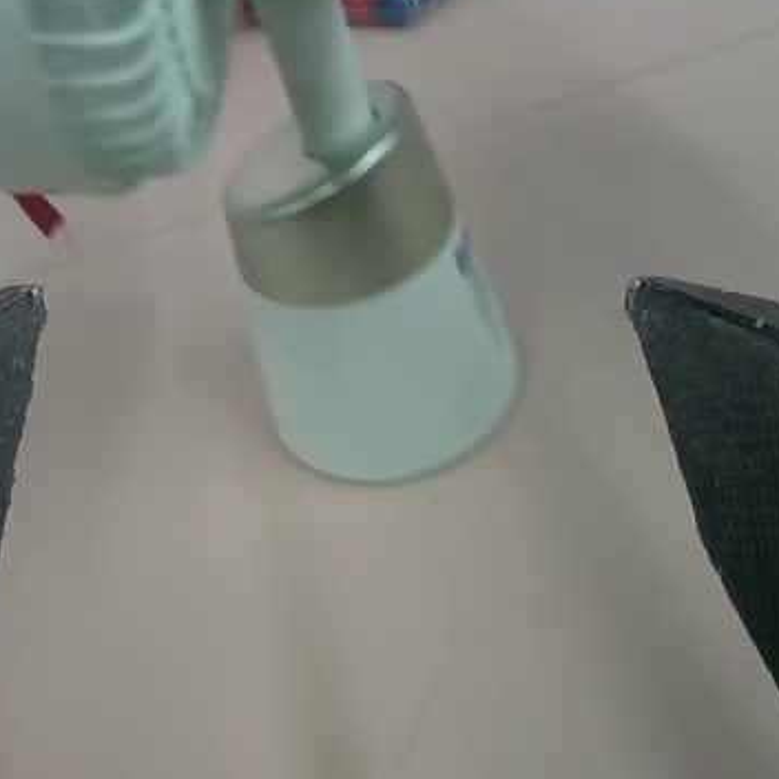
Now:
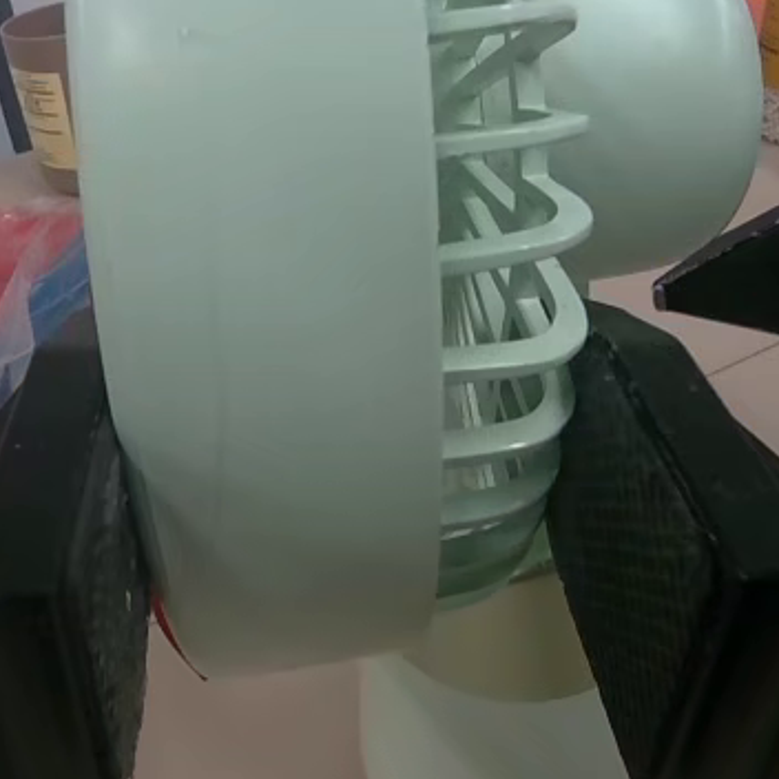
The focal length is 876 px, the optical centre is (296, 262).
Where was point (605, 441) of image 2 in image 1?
on the gripper
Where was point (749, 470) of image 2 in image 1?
on the gripper
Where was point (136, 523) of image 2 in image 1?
on the gripper
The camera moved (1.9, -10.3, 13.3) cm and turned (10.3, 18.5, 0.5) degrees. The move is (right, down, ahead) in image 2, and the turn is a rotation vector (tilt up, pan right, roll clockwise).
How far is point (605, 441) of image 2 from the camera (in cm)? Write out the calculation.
Match in image 1: it moves with the camera, so can't triangulate
Depth by eye ≈ 6.9 cm
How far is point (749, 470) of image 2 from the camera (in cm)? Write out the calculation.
Match in image 1: it moves with the camera, so can't triangulate
Depth by eye ≈ 6.2 cm
